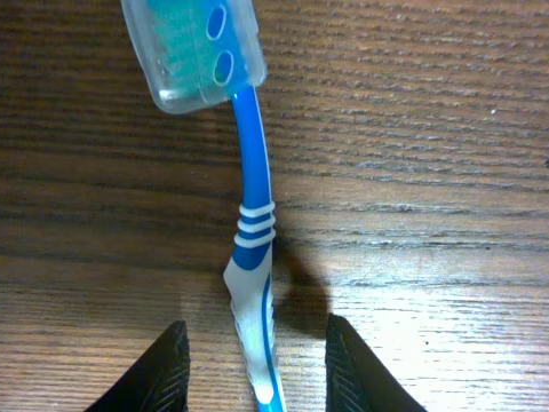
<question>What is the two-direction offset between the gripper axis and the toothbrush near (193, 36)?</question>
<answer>0.9 cm to the left, then 7.1 cm up</answer>
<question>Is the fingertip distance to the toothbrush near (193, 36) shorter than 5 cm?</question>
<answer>no</answer>
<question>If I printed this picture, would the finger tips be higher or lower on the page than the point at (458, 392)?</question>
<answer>higher</answer>
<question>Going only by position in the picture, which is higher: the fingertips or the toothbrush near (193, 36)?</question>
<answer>the toothbrush near (193, 36)</answer>
